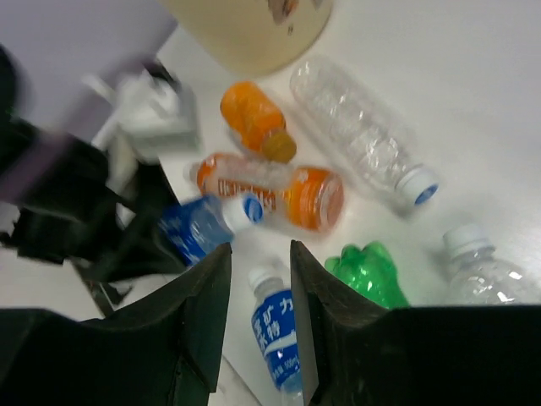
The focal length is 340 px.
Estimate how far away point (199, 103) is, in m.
0.552
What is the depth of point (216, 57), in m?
0.497
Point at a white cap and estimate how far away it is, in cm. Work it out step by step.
Position in the image: (418, 185)
Endpoints: (406, 197), (431, 172)
Span in pixels = sqrt((431 - 406)^2 + (197 - 172)^2) = 35 px
Actual span ≈ 3.0 cm
Distance = focal length * actual span / span in pixels = 340 * 3.0 / 35 = 29.1 cm
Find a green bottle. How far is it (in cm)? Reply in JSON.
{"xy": [367, 270], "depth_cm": 27.4}
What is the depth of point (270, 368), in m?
0.280
